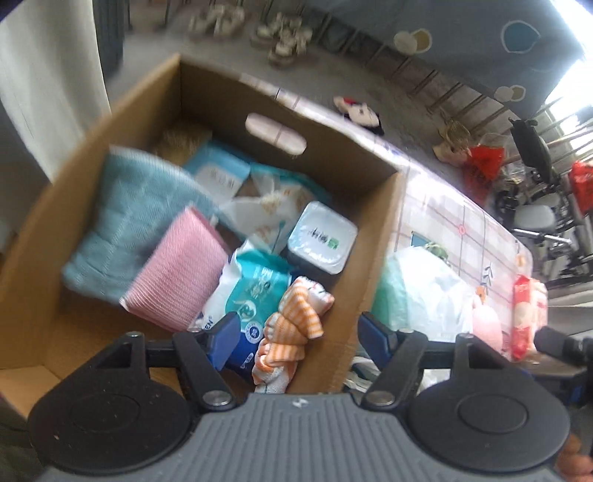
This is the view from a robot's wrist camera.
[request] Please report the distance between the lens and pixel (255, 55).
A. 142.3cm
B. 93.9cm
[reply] B. 93.9cm
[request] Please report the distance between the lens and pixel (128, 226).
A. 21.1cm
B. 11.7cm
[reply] A. 21.1cm
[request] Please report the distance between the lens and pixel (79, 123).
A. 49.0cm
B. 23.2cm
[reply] A. 49.0cm
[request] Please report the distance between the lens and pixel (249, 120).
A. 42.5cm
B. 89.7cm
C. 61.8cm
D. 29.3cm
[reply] D. 29.3cm
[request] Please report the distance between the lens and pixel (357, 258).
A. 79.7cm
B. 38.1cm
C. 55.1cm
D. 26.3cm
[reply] D. 26.3cm
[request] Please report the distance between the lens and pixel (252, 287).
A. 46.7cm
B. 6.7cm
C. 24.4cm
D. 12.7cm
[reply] C. 24.4cm
